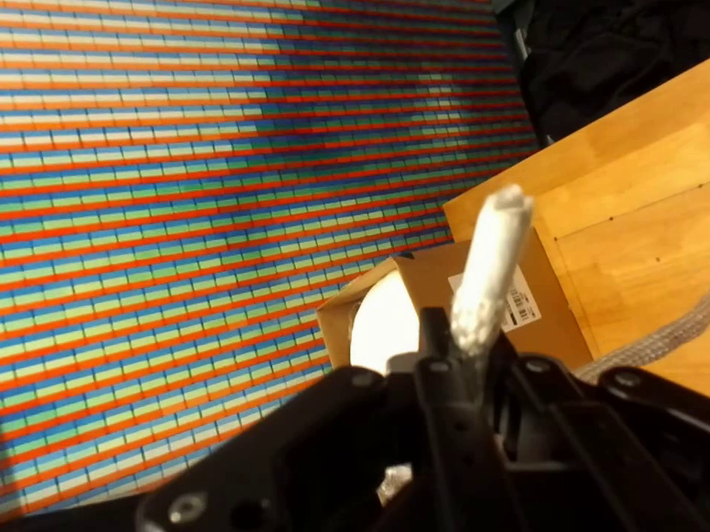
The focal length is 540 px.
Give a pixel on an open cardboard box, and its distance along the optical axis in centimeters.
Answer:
(549, 326), 83.4 centimeters

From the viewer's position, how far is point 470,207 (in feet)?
3.36

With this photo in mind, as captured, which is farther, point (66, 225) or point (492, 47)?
point (492, 47)

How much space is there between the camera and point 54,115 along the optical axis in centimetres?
100.8

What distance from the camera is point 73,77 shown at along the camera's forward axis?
1.04m

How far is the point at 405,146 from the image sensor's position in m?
1.41

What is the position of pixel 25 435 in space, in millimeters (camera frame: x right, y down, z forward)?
(-536, 277, 886)

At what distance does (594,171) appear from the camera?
810mm

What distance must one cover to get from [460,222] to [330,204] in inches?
13.33

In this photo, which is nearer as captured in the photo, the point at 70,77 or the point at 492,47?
the point at 70,77

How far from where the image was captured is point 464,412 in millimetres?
103

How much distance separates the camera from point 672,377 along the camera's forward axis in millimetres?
771

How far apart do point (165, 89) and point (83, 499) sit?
78.8 cm

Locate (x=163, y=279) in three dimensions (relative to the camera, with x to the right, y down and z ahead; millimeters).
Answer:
(-368, 26, 1042)

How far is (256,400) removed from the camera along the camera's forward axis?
1078mm

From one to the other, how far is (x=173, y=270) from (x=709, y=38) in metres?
1.44

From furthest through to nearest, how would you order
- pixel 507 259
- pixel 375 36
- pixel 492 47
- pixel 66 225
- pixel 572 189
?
pixel 492 47, pixel 375 36, pixel 66 225, pixel 572 189, pixel 507 259

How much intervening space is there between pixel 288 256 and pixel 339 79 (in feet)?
1.60
